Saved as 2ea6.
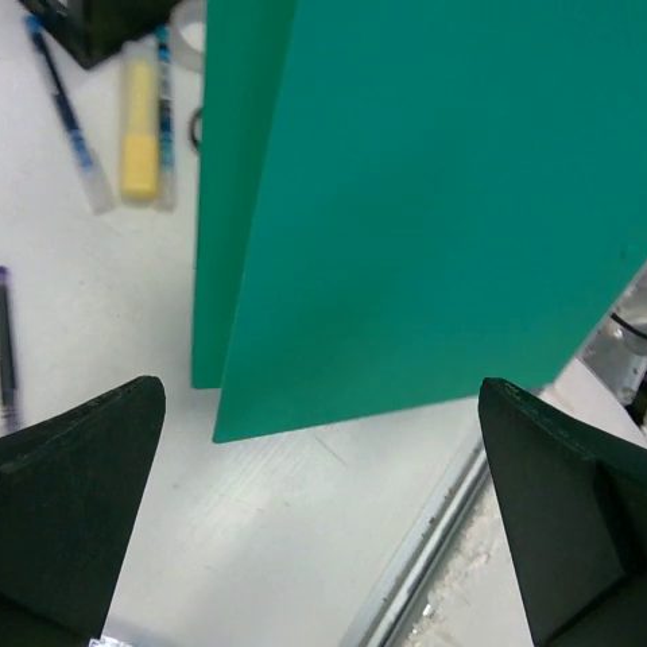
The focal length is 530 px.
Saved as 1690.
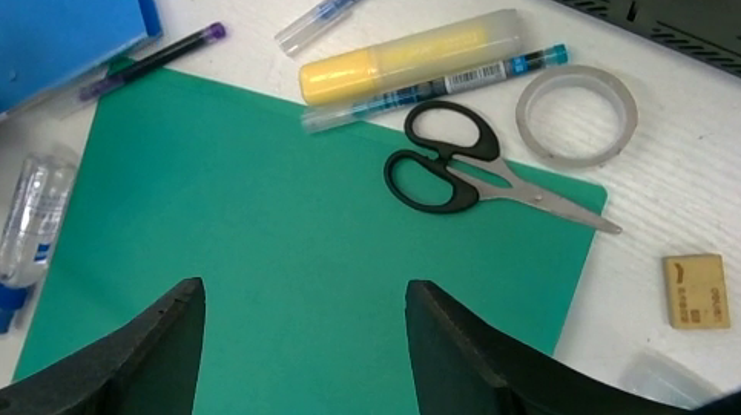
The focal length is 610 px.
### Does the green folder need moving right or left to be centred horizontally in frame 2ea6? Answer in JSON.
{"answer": "left"}

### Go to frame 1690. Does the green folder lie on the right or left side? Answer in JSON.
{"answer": "left"}

